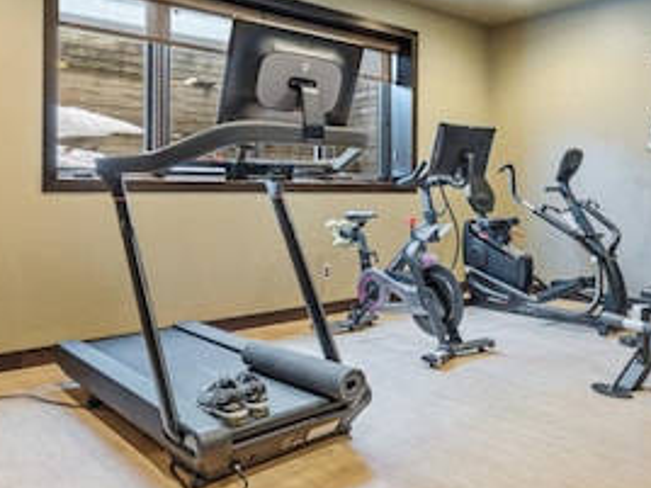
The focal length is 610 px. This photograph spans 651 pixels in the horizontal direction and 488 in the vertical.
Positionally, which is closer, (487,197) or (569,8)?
(487,197)

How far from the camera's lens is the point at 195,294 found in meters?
4.26

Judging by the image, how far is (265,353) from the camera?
2864mm

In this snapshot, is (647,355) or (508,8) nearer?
(647,355)

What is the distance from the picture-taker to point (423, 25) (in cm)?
546

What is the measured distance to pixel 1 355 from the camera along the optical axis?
139 inches

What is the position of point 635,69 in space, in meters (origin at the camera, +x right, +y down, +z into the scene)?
(2.64, -1.49, 4.86)

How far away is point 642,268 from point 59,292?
4.38m

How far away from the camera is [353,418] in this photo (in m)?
2.60

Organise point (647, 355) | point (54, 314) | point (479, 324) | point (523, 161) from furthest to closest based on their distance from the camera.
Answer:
point (523, 161)
point (479, 324)
point (54, 314)
point (647, 355)

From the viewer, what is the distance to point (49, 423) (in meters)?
2.81

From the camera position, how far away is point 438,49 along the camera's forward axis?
18.3 feet

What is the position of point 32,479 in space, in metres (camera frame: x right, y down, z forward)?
(-1.00, 0.80, 2.29)

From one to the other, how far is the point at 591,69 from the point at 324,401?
13.8 ft

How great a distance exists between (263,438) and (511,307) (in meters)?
3.04

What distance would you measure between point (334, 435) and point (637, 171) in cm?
375

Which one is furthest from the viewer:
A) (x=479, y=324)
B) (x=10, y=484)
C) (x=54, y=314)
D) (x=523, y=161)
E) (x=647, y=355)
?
(x=523, y=161)

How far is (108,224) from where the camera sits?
385cm

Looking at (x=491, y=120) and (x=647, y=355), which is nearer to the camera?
(x=647, y=355)

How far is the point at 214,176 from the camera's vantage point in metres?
4.42

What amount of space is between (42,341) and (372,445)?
7.07 feet

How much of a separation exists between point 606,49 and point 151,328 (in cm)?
460

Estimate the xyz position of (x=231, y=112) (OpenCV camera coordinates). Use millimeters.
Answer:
(-349, -521, 2375)
